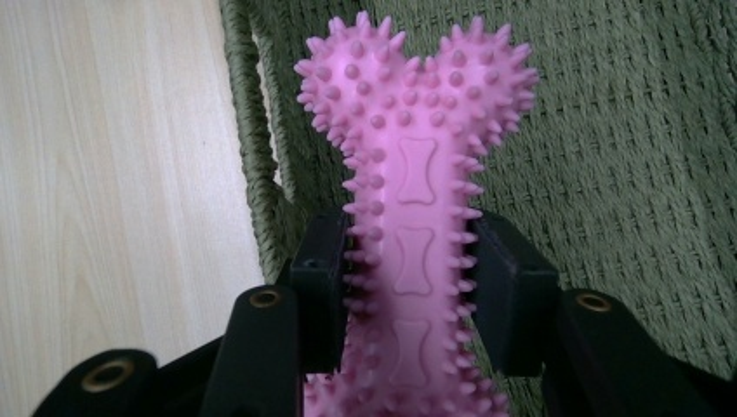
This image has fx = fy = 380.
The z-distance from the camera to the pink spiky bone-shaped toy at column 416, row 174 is 7.9 cm.
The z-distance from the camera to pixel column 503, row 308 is 7.3 cm.
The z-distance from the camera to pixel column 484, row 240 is 8.1 cm.
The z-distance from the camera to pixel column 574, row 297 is 6.6 cm.
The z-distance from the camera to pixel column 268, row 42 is 17.8 cm.
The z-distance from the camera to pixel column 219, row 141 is 25.2 cm.
